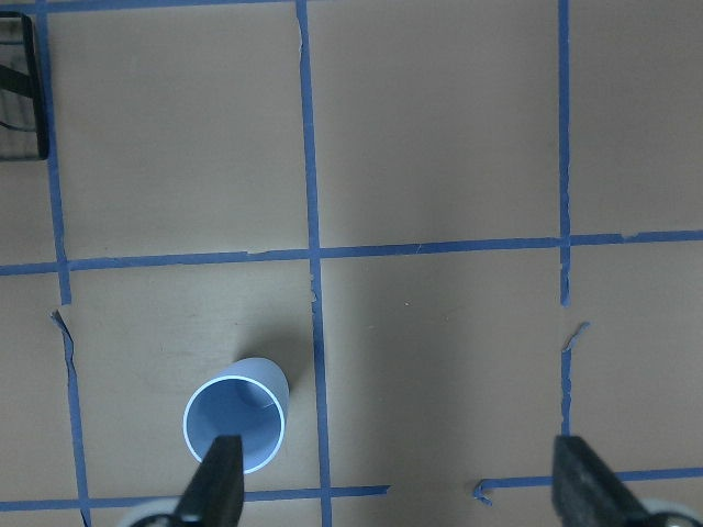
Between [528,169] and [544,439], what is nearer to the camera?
[528,169]

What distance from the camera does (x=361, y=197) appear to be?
1.582ft

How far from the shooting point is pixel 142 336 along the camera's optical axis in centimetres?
49.7

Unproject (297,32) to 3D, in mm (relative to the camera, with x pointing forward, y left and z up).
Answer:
(463, 57, 208)

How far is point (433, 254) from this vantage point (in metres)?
0.49

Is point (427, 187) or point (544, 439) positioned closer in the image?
point (427, 187)

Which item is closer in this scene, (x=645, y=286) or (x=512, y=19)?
(x=512, y=19)

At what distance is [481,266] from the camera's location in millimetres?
492

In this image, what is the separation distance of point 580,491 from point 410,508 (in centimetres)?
45.0

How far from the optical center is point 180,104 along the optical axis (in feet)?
1.54

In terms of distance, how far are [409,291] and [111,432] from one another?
0.33m

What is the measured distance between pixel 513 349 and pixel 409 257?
13.7 centimetres

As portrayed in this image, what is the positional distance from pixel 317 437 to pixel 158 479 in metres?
0.17

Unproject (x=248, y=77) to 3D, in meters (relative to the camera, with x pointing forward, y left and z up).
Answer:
(0.467, 0.102, 0.169)

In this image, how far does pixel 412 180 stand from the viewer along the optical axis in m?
0.48

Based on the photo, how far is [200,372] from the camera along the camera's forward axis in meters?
0.50

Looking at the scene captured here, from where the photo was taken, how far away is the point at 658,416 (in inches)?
20.15

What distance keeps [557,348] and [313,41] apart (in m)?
0.37

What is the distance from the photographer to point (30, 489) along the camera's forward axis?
1.687 feet

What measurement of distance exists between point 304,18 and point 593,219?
32.6 cm

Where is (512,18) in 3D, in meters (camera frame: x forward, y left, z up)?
(0.464, -0.137, 0.222)
